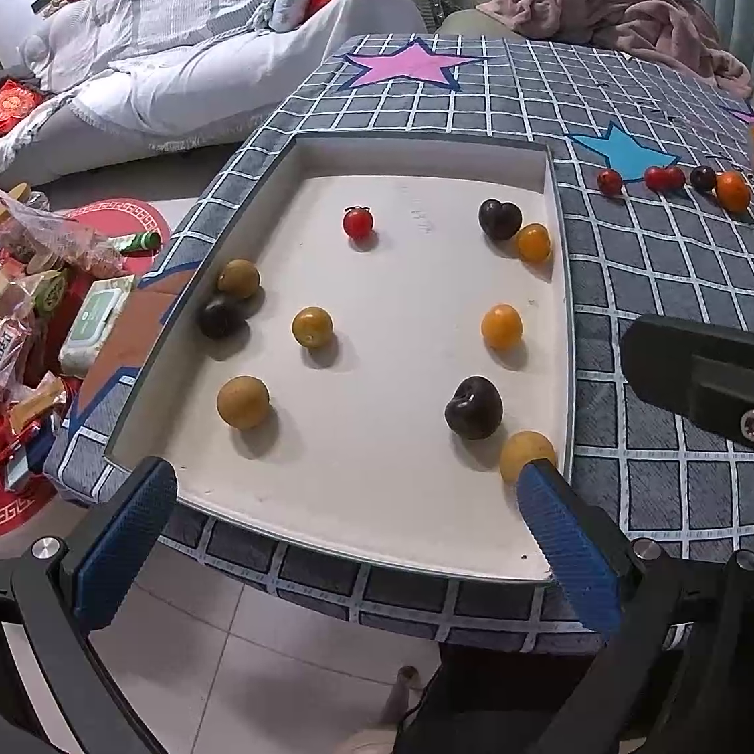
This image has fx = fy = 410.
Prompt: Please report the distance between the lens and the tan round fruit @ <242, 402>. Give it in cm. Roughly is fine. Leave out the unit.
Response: 19

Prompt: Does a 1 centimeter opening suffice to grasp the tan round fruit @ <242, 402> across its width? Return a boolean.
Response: False

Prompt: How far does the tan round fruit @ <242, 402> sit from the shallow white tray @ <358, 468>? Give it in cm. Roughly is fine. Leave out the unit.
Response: 6

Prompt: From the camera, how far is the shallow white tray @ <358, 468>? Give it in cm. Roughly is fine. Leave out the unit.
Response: 19

